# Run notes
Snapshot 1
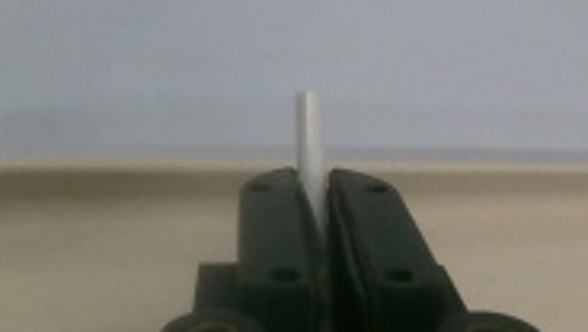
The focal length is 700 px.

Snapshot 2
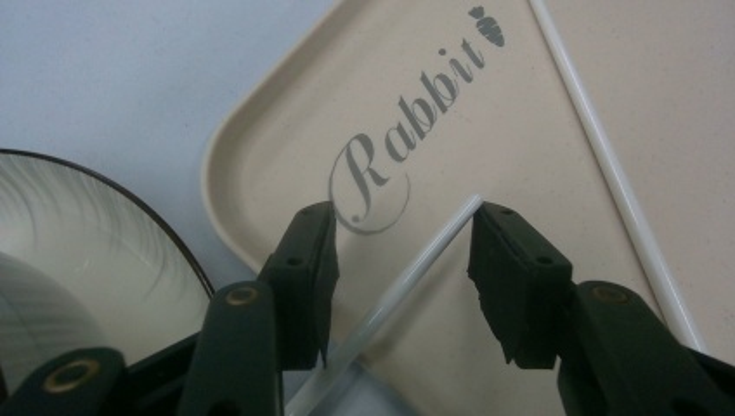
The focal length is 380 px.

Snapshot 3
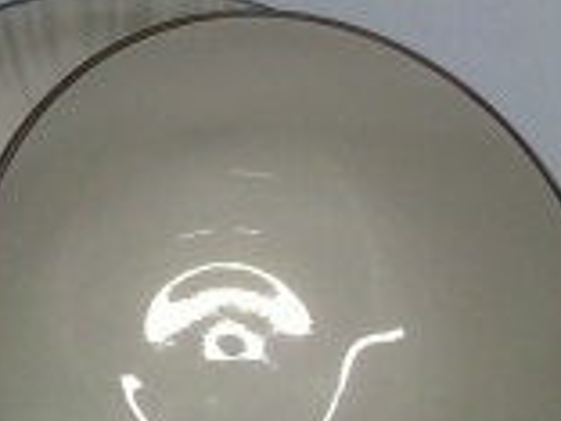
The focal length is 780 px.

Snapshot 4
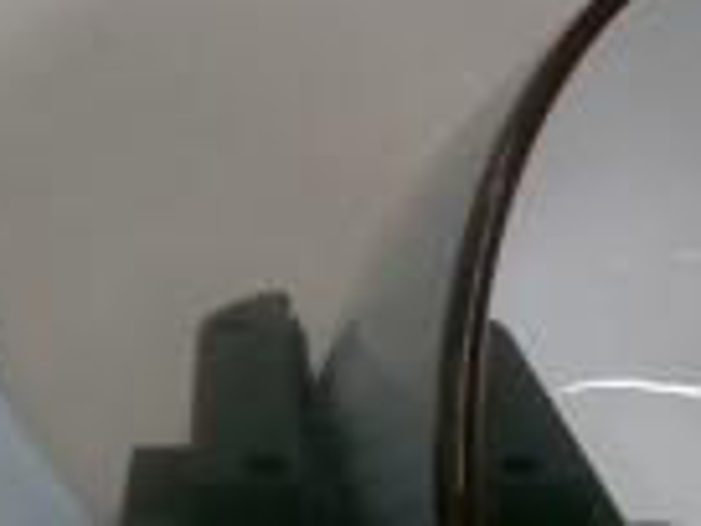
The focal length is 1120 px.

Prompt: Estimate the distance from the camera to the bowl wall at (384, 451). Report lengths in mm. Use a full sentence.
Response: Seen from the camera, the bowl wall at (384, 451) lies at a depth of 82 mm.

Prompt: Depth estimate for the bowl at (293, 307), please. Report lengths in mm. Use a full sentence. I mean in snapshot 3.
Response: Relative to the camera, the bowl at (293, 307) sits at a depth of 208 mm.

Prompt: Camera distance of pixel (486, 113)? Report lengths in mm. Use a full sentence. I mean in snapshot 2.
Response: The scene depth at pixel (486, 113) is 140 mm.

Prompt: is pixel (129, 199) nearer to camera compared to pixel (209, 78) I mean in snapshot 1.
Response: yep

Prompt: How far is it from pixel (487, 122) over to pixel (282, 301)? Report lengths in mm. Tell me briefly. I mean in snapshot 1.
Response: Straight-line distance, pixel (487, 122) to pixel (282, 301): 147 mm.

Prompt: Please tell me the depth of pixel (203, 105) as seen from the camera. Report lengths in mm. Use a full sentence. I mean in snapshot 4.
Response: The range from the camera to pixel (203, 105) is 153 mm.

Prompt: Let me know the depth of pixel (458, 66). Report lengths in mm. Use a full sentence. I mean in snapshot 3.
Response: Pixel (458, 66) appears at a camera distance of 266 mm.

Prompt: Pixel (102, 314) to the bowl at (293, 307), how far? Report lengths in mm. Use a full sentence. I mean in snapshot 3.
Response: A string stretched from pixel (102, 314) to the bowl at (293, 307) would measure 49 mm.

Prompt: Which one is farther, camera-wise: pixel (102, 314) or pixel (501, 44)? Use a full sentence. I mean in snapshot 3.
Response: Between pixel (501, 44) and pixel (102, 314), the one that lies farther from the camera is pixel (501, 44).

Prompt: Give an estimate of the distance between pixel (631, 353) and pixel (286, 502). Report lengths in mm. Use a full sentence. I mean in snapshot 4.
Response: In the real scene, pixel (631, 353) and pixel (286, 502) are separated by 99 mm, point to point.

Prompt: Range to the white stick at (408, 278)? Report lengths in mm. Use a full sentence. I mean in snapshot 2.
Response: The range from the camera to the white stick at (408, 278) is 127 mm.

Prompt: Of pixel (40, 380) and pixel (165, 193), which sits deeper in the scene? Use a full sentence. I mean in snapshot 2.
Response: Looking at pixel (40, 380) and pixel (165, 193), the one further back is pixel (165, 193).

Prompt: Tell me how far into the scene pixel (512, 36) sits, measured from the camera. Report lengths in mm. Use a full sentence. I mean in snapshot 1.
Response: Relative to the camera, pixel (512, 36) sits at a depth of 230 mm.

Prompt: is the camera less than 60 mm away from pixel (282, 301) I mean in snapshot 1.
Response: nope

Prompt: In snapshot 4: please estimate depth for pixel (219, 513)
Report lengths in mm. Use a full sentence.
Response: The depth of pixel (219, 513) is 77 mm.

